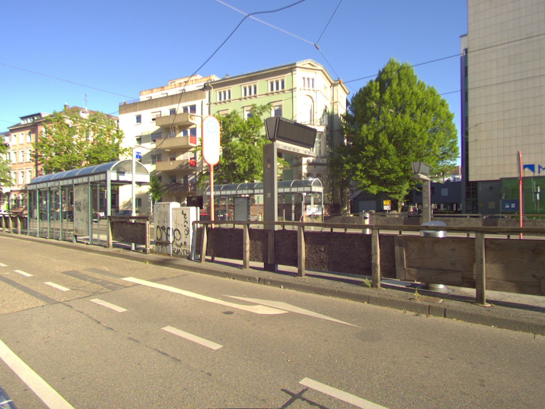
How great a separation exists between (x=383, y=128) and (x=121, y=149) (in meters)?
32.1

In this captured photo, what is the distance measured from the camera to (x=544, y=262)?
4.47 metres

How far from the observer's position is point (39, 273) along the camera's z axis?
7.42 m

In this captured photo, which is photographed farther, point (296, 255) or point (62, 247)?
point (62, 247)

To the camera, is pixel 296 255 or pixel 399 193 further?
pixel 399 193

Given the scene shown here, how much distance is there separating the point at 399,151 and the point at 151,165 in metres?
30.1

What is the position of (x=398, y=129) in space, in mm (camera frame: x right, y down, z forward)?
(10309, -6050, 28947)

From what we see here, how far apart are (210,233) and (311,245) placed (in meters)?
2.90

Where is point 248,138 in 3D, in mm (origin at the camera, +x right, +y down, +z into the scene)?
(-2381, -6210, 32979)

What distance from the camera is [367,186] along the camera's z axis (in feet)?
104

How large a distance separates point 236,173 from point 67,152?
25.4 metres

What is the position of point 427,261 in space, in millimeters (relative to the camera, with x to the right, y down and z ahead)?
(2292, 831, 5254)

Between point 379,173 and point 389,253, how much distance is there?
27.6 m

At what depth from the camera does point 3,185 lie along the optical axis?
192 feet

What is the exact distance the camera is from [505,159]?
33579mm

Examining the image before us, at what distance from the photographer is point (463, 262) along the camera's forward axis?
4.98 meters

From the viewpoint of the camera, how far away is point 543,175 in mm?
28374

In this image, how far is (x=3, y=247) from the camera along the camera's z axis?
41.6 feet

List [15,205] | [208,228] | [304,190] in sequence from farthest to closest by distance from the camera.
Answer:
1. [15,205]
2. [304,190]
3. [208,228]

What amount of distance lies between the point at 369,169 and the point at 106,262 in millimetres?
24837

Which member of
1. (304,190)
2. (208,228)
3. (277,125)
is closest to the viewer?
(277,125)

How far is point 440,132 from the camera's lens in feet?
102

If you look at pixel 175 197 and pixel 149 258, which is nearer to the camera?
pixel 149 258
